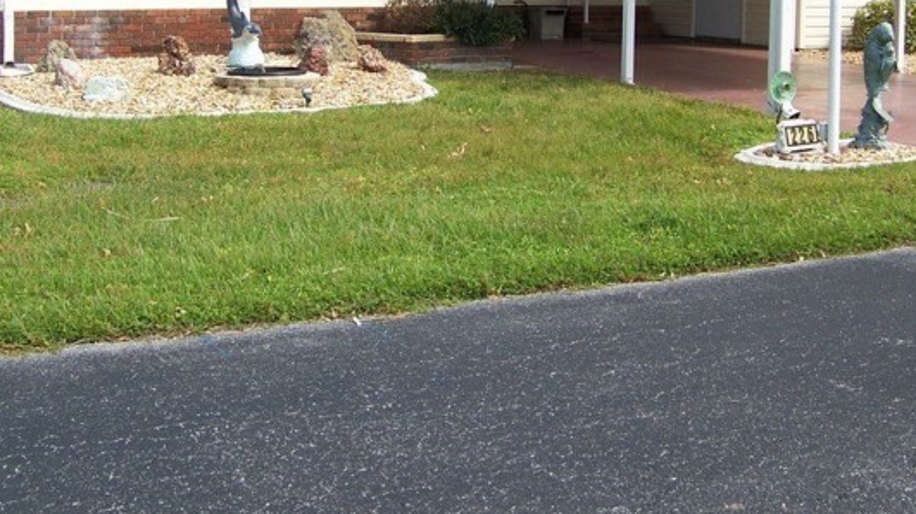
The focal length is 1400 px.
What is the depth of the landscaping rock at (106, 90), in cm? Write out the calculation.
Endpoints: (83, 90), (129, 90)
Real size ~ 37.6 cm
Size in pixels = 129 - 83 = 46 px
Depth = focal length * real size / size in pixels = 1400 * 37.6 / 46 = 1144.3 cm
